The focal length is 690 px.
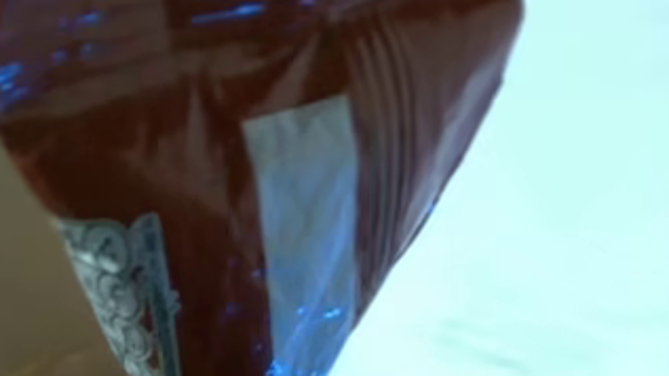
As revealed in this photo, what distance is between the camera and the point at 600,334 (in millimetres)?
247

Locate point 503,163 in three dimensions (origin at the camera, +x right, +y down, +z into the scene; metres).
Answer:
(0.058, -0.008, 0.254)

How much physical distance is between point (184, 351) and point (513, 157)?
20.1 centimetres

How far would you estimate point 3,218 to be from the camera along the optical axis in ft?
2.430

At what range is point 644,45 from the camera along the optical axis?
0.647 feet

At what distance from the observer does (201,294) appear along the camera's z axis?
0.214 ft

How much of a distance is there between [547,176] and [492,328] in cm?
8.1

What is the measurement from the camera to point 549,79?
8.90 inches

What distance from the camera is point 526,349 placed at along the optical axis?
0.919 ft

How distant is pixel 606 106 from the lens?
0.213m

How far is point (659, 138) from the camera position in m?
0.203

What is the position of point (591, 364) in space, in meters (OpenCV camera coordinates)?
(0.088, 0.062, 0.255)

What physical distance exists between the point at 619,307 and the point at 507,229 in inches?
1.83

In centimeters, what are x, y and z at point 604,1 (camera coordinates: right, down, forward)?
(7.2, -5.1, 20.2)

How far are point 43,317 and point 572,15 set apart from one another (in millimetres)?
726

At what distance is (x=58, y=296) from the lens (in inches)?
30.58
